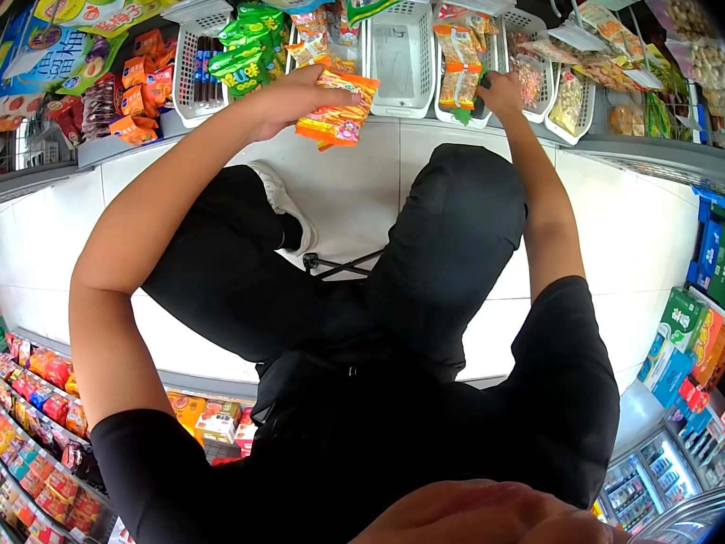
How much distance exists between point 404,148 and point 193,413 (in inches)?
40.99

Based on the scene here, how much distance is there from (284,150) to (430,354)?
0.591 meters

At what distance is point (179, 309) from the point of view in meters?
0.320

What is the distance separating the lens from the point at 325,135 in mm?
329

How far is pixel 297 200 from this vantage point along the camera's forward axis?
0.762 metres

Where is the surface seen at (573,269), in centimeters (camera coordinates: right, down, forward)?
(25.1, -0.3, 27.6)

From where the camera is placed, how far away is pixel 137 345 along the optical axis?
200 millimetres

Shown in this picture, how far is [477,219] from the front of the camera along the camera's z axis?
23.7 cm

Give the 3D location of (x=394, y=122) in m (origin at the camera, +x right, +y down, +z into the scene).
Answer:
(0.085, -0.375, 0.659)

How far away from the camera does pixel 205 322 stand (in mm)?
340

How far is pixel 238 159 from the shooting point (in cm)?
65.4

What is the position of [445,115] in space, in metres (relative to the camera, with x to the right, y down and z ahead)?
(0.178, -0.326, 0.526)

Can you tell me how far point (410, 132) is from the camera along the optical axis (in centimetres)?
66.8

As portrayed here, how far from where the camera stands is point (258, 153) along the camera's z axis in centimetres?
66.6
